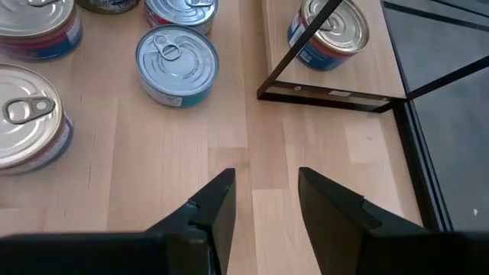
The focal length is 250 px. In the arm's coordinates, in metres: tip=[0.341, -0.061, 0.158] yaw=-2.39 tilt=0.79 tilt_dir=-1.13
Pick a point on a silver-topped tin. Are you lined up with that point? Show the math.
Silver-topped tin: pixel (191, 14)
Where the gripper would land if lowered straight down: (207, 212)
Gap right in the picture ≈ -0.037 m
Gap up in the picture ≈ 0.215 m
Picture right, in the arm's axes = (cos(yaw), sin(yaw)) = (cos(-2.39), sin(-2.39)) = (-0.731, -0.683)
Picture up, in the arm's axes = (-sin(yaw), cos(yaw)) = (0.683, -0.731)
Move = gap right · picture right + gap up · picture up = -0.037 · (-0.731, -0.683) + 0.215 · (0.683, -0.731) = (0.174, -0.132) m
Goal = tip + move = (0.341, -0.061) + (0.174, -0.132) = (0.515, -0.193) m
Length of the move = √(0.174² + (-0.132)²) = 0.218 m
Lined up (within 0.02 m)? 0.218 ≥ 0.02, so no
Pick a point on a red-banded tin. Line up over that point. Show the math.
Red-banded tin: pixel (36, 126)
Where the gripper would land if lowered straight down: (207, 212)
Gap right in the picture ≈ -0.146 m
Gap up in the picture ≈ 0.057 m
Picture right, in the arm's axes = (cos(yaw), sin(yaw)) = (cos(-2.39), sin(-2.39)) = (-0.731, -0.683)
Picture up, in the arm's axes = (-sin(yaw), cos(yaw)) = (0.683, -0.731)
Move = gap right · picture right + gap up · picture up = -0.146 · (-0.731, -0.683) + 0.057 · (0.683, -0.731) = (0.146, 0.058) m
Goal = tip + move = (0.341, -0.061) + (0.146, 0.058) = (0.487, -0.003) m
Length of the move = √(0.146² + 0.058²) = 0.157 m
Already lined up (within 0.02 m)? 0.157 ≥ 0.02, so no
